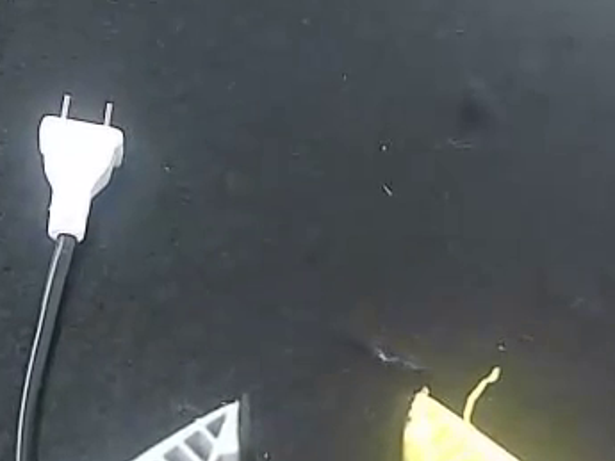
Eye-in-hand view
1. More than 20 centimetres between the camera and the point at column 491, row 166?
Yes
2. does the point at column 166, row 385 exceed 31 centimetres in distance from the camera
No
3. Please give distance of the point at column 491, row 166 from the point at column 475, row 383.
About 9.4 centimetres
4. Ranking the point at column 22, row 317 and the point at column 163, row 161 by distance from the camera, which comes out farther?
The point at column 163, row 161
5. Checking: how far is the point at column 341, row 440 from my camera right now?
About 20.8 centimetres
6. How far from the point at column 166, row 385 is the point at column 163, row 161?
About 8.1 centimetres
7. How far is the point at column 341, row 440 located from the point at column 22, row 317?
About 8.8 centimetres
